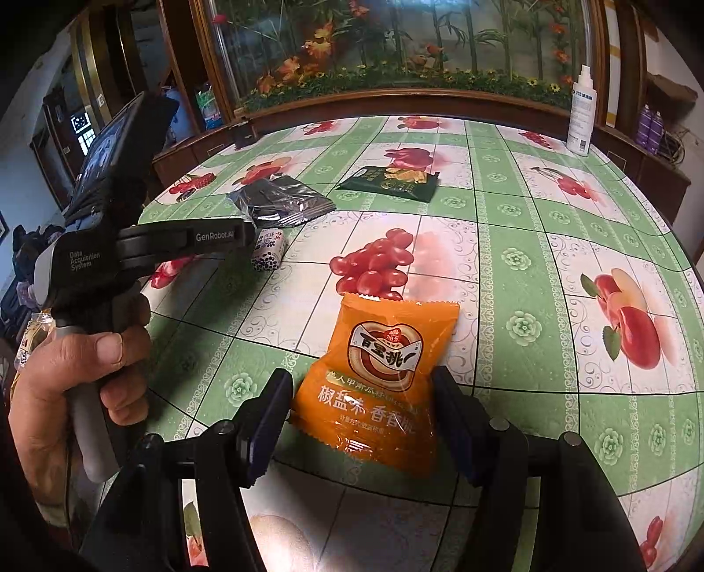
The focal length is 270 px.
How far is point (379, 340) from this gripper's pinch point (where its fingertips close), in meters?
0.024

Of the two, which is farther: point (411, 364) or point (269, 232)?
point (269, 232)

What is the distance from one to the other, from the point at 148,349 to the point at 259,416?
0.103m

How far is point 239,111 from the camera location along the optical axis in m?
0.429

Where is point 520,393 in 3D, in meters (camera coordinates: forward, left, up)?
(0.110, -0.079, -0.044)

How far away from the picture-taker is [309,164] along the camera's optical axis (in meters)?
0.317

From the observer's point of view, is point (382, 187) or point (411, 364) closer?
point (411, 364)

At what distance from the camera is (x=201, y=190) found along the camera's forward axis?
0.349m

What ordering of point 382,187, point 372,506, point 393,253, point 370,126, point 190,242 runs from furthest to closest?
1. point 370,126
2. point 382,187
3. point 393,253
4. point 190,242
5. point 372,506

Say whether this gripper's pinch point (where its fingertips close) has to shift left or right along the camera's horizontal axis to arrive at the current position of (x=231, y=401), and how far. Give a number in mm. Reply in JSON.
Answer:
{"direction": "left", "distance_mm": 71}

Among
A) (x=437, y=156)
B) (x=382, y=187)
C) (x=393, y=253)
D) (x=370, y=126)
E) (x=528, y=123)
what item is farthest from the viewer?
(x=528, y=123)

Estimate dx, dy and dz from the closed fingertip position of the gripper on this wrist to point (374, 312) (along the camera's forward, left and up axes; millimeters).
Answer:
(1, -6, 32)

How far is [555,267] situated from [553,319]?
49 millimetres

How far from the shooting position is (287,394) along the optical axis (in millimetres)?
102

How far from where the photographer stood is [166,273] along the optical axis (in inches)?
8.67

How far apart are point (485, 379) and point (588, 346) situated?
0.073m

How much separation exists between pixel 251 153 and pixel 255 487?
51.3cm

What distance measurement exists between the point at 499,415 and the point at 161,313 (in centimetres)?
24.9

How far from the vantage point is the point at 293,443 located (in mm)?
112

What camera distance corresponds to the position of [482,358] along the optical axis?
12.6cm

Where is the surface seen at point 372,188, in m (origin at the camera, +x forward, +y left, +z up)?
(0.237, -0.012, 0.107)

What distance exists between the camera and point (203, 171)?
0.426 m

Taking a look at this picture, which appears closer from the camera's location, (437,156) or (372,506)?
(372,506)

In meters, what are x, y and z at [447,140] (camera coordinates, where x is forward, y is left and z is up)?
(0.327, -0.128, 0.236)

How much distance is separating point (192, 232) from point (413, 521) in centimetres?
16.7

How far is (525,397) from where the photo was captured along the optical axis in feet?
0.355

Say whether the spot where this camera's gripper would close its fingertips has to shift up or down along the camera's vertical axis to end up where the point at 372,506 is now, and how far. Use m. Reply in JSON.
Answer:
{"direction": "down", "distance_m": 0.048}
